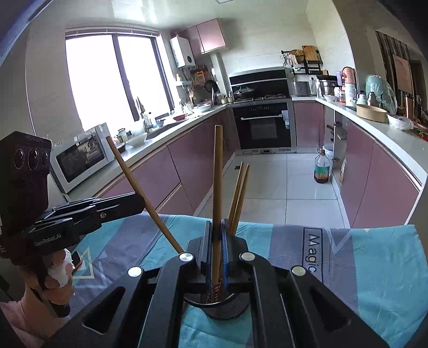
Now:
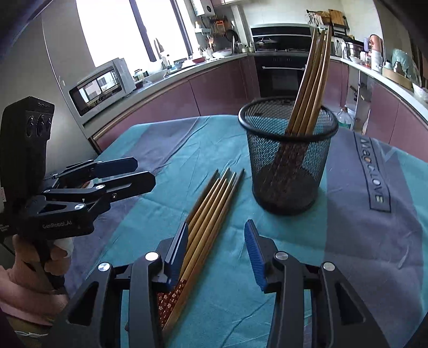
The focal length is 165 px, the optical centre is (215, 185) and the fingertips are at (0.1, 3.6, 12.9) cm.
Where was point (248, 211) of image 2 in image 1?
[195, 315]
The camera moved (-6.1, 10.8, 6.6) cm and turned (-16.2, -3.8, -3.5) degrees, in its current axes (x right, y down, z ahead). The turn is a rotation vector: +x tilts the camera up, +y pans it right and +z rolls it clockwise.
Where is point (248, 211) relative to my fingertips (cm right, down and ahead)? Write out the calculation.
In image 1: (195, 315)
Lens distortion: too large to triangulate
Depth ≈ 17.7 cm
Right of the camera = (x - centre x) * depth / focal length = (248 - 215) * 17.7 / 165 = 3.5 cm
Down from the camera = (y - centre y) * depth / focal length = (211 - 185) * 17.7 / 165 = 2.8 cm
From the fingertips = (right, down, depth) - fingertips = (3.5, 2.8, 17.7) - (0.1, 3.6, 12.9) = (3.4, -0.8, 4.8) cm
Is that point where the fingertips would close? no
